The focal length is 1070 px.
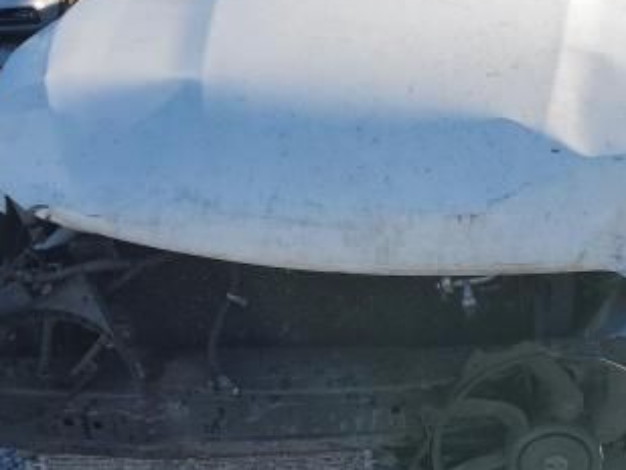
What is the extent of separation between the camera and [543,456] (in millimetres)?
1985

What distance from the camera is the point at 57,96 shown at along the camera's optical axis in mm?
2297

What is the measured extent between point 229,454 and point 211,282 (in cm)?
41

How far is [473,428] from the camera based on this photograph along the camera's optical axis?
2.07 meters

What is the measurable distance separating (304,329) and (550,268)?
1.87ft

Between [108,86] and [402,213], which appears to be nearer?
[402,213]

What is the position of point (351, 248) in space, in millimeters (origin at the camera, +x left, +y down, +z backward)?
(-70, 23, -1943)

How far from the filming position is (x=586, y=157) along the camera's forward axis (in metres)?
1.93

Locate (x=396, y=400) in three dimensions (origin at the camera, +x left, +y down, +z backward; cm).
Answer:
(-16, 31, -202)

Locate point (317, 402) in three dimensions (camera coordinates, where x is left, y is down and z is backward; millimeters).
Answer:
(-10, 310, -2034)

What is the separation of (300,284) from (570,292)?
565mm

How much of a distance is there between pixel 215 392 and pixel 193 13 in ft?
3.30

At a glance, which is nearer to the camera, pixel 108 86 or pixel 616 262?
pixel 616 262

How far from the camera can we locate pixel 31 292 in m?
2.14

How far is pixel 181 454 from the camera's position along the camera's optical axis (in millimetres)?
2084

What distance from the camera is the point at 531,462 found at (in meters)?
2.00

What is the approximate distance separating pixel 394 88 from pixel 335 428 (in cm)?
67

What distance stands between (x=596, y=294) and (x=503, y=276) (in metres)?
0.21

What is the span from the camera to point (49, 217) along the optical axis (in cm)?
210

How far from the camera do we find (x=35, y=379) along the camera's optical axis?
2150mm
